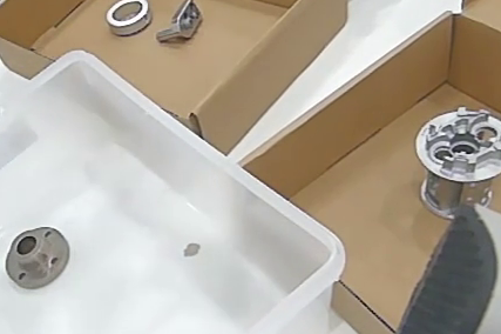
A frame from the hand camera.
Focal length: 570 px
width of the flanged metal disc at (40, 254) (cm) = 5
